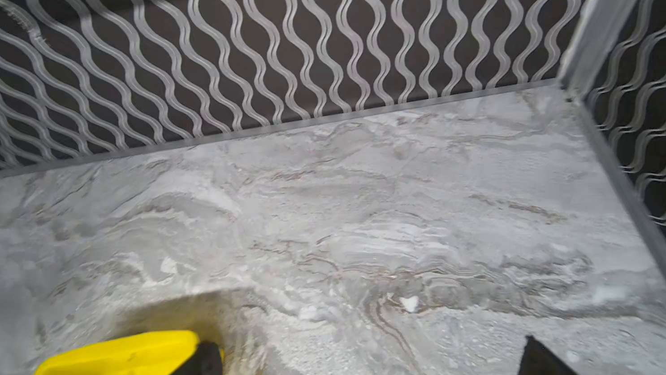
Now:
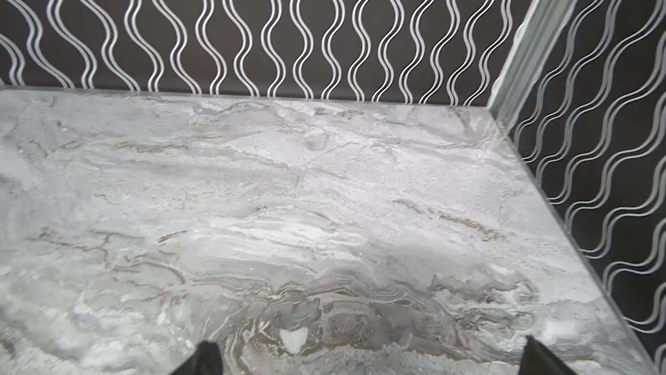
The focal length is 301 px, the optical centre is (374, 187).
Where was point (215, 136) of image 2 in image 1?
[330, 159]
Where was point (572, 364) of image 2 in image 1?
[616, 319]
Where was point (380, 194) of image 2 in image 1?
[457, 191]
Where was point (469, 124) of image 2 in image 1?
[537, 107]
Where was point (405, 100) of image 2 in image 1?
[473, 88]
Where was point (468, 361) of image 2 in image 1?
[530, 316]
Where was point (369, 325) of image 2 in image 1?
[458, 293]
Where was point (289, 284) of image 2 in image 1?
[401, 267]
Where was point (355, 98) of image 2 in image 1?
[428, 97]
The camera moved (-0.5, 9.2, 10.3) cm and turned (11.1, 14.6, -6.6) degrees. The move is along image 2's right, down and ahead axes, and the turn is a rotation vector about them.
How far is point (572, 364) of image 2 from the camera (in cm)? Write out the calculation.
In image 1: (616, 319)
Lens distortion: small, but non-square pixels can throw off triangulation
Depth by eye ≈ 25.1 cm
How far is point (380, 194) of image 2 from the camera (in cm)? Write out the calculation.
In image 1: (457, 191)
Lens distortion: small
Without the rotation = (457, 191) rotated by (-11.1, -14.6, 6.6) degrees = (375, 254)
Parallax in y = 254 − 194 = 60 px
Pixels from centre = 254 − 187 = 67 px
Depth = (focal length × move down − pixels from centre × move ahead) / parallax = (301 × 9.2 − 67 × 10.3) / 60 = (2769.2 − 690.1) / 60 = 2079.1 / 60 = 34.7 cm
